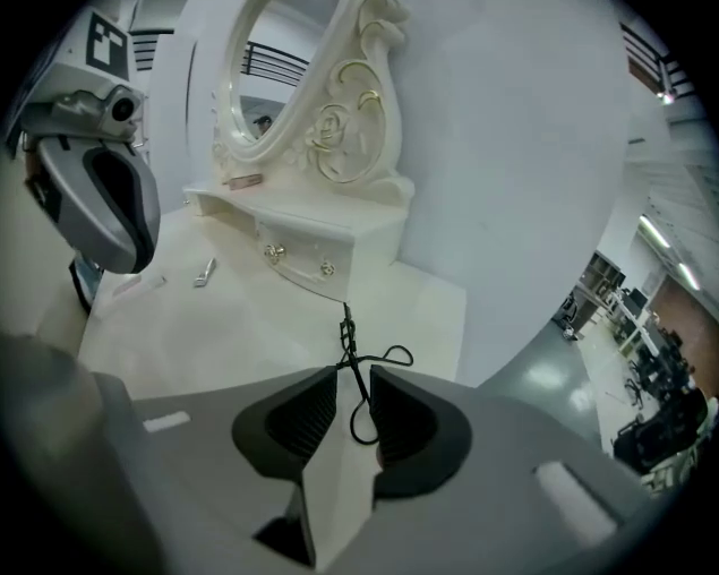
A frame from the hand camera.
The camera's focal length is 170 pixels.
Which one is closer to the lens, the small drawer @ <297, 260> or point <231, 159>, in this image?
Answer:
The small drawer @ <297, 260>.
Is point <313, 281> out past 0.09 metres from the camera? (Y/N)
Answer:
Y.
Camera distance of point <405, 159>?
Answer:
0.196 metres.
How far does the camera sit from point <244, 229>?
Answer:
0.326 metres.
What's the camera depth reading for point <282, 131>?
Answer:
0.220 metres.
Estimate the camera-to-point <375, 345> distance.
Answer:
0.148 metres.
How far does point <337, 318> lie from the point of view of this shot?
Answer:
0.168 metres.
